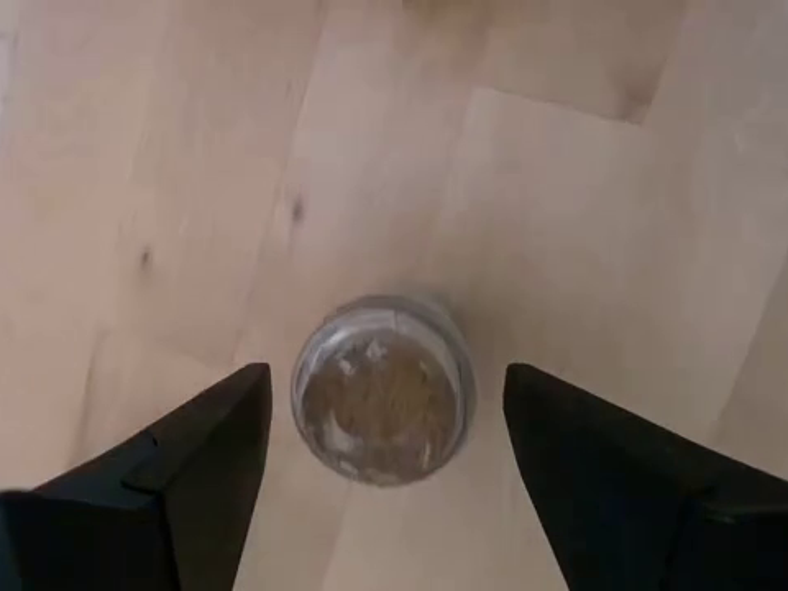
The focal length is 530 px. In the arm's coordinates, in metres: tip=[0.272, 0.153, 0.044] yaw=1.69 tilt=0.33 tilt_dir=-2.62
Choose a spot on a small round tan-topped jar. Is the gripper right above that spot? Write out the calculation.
Small round tan-topped jar: at (383, 389)
Where the gripper would land: (390, 390)
Gap right in the image ≈ -0.002 m
Gap up in the image ≈ 0.000 m
Image right, in the arm's axes = (cos(yaw), sin(yaw)) = (cos(1.69), sin(1.69)) = (-0.119, 0.993)
Image up, in the arm's axes = (-sin(yaw), cos(yaw)) = (-0.993, -0.119)
Move = gap right × image right + gap up × image up = -0.002 × (-0.119, 0.993) + 0.000 × (-0.993, -0.119) = (0.000, -0.002) m
New position = tip + move = (0.272, 0.153) + (0.000, -0.002) = (0.272, 0.151) m
Length of the move = √(0.000² + (-0.002)²) = 0.002 m
Lined up (within 0.02 m)? 0.002 < 0.02, so yes
